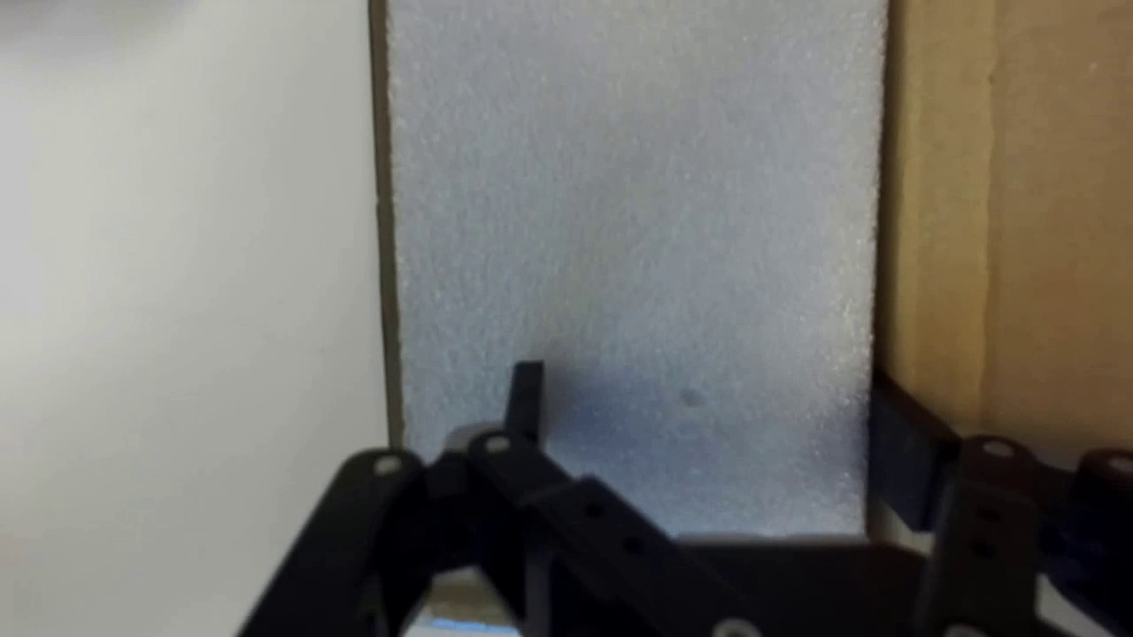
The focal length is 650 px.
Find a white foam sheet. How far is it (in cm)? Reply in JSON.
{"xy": [635, 135], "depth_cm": 15.4}
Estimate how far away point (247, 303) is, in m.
0.214
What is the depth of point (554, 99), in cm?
15.6
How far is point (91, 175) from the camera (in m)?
0.216
